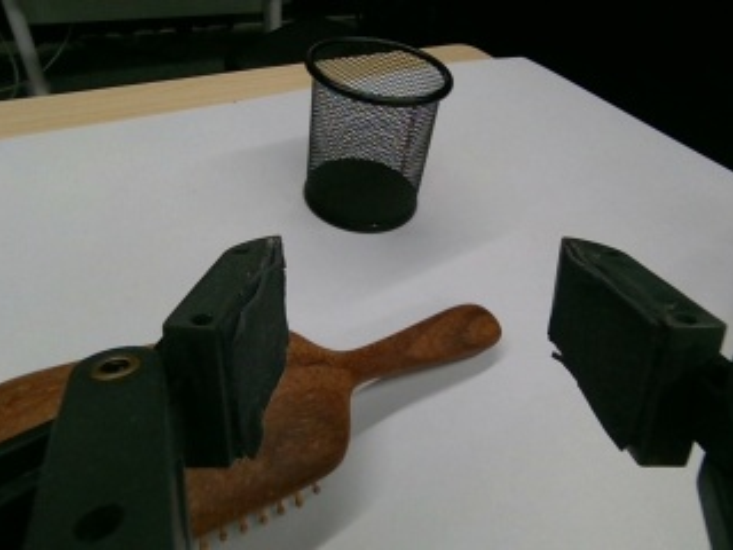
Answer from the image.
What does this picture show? A robot gripper's two dark jaws are open over a white surface with a wooden hairbrush and an empty black mesh cup on it.
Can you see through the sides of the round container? Yes, its sides are see-through mesh.
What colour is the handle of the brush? Reddish brown
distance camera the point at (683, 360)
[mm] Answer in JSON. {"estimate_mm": 71}
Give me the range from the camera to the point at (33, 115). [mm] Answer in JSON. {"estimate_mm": 426}
